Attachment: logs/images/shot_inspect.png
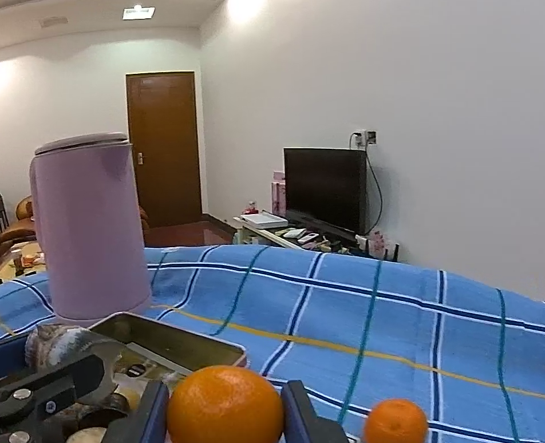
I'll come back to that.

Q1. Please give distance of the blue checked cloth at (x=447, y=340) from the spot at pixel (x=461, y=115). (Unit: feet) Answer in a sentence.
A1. The actual distance between the blue checked cloth at (x=447, y=340) and the spot at pixel (x=461, y=115) is close to 4.4 feet.

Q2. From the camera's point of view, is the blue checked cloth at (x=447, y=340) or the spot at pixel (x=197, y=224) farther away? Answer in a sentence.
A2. Comparing the blue checked cloth at (x=447, y=340) and the spot at pixel (x=197, y=224), the more distant object is the spot at pixel (x=197, y=224).

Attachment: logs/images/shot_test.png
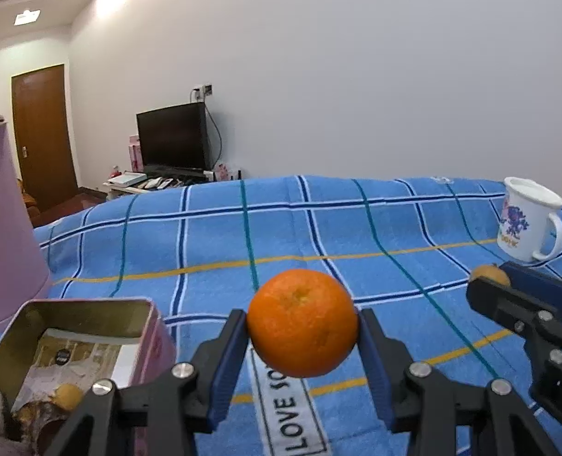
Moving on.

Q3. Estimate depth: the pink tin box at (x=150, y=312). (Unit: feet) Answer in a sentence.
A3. The estimated depth of the pink tin box at (x=150, y=312) from the camera is 0.6 feet.

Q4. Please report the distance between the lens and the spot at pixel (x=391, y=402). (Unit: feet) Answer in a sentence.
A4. The spot at pixel (x=391, y=402) is at a depth of 0.2 feet.

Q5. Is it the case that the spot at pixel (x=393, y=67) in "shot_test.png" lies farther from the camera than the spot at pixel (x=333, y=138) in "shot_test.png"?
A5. No

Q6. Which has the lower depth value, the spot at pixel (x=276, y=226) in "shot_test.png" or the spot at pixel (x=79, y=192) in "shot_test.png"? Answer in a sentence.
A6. Of the two, the spot at pixel (x=276, y=226) in "shot_test.png" and the spot at pixel (x=79, y=192) in "shot_test.png", the one nearest the camera is the spot at pixel (x=276, y=226) in "shot_test.png".

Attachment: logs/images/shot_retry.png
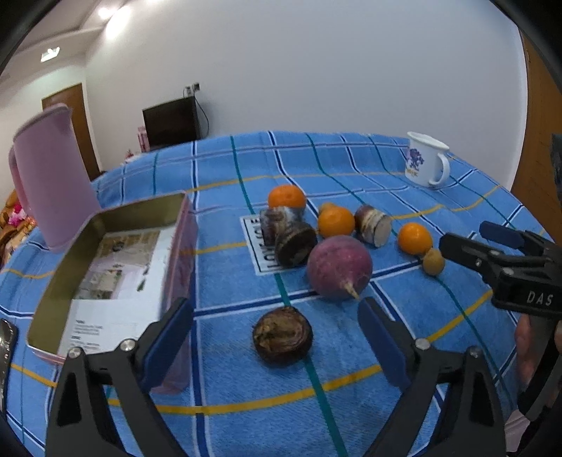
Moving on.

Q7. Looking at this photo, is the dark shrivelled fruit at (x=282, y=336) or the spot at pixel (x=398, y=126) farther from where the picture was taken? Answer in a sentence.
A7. Of the dark shrivelled fruit at (x=282, y=336) and the spot at pixel (x=398, y=126), the one sitting further away is the spot at pixel (x=398, y=126).

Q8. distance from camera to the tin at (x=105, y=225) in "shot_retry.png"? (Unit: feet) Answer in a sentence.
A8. The camera depth at the tin at (x=105, y=225) in "shot_retry.png" is 0.8 feet.

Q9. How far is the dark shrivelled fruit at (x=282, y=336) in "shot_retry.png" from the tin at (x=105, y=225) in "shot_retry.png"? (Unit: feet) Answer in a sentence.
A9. As the crow flies, the dark shrivelled fruit at (x=282, y=336) in "shot_retry.png" to the tin at (x=105, y=225) in "shot_retry.png" is 0.9 feet.

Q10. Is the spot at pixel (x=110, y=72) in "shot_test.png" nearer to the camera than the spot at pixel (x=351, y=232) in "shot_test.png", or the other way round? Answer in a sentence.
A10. Between the spot at pixel (x=351, y=232) in "shot_test.png" and the spot at pixel (x=110, y=72) in "shot_test.png", the one that comes first in depth is the spot at pixel (x=351, y=232) in "shot_test.png".

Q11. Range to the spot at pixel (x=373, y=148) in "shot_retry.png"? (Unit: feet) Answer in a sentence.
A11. Along the camera's viewing axis, the spot at pixel (x=373, y=148) in "shot_retry.png" is 1.4 feet out.

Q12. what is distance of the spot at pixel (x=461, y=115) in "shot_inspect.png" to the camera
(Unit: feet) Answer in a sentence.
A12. The spot at pixel (x=461, y=115) in "shot_inspect.png" has a depth from the camera of 4.4 feet.

